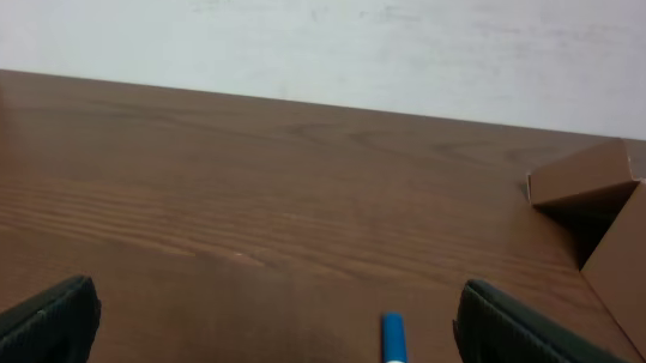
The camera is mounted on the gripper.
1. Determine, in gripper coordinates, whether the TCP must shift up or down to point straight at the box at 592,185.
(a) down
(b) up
(a)
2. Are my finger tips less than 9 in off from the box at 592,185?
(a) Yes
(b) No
(b)
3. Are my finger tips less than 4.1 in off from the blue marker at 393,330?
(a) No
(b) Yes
(a)
